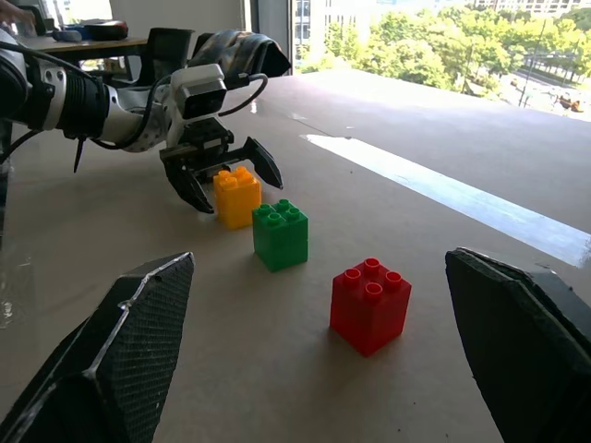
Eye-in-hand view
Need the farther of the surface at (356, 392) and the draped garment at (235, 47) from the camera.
The draped garment at (235, 47).
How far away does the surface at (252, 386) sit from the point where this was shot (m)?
0.190 metres.
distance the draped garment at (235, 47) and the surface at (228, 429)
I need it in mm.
1167 millimetres.
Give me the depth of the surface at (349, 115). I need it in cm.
60.7 centimetres.
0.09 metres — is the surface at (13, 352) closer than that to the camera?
No.
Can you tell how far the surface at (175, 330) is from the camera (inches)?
3.4 inches.
